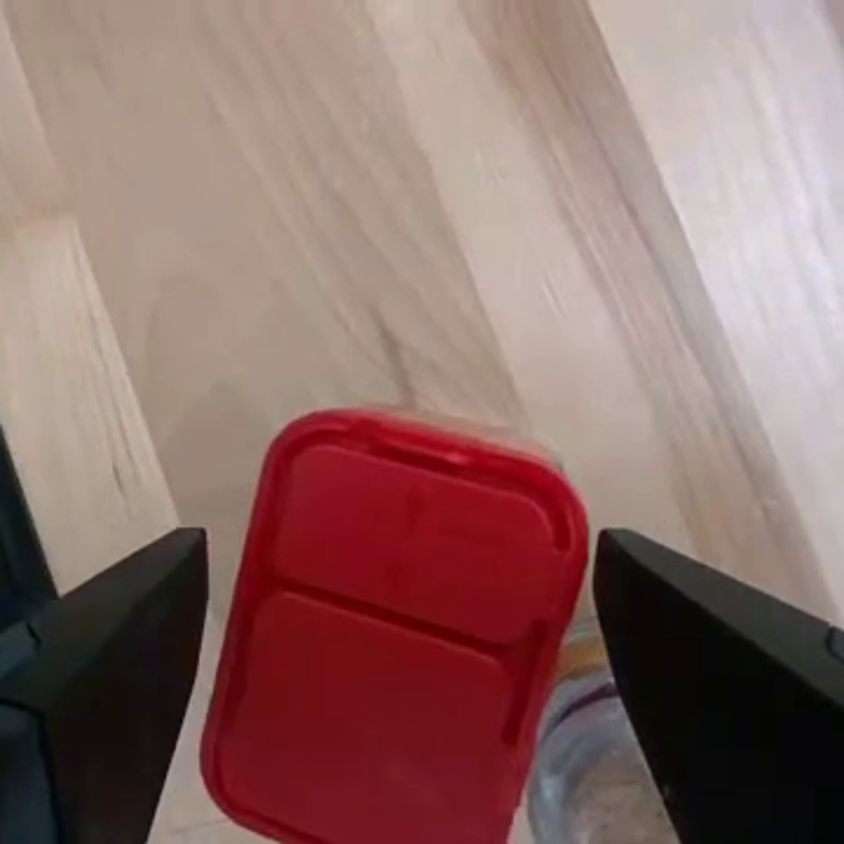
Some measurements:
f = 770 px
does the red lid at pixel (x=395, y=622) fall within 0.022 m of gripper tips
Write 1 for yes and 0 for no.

1

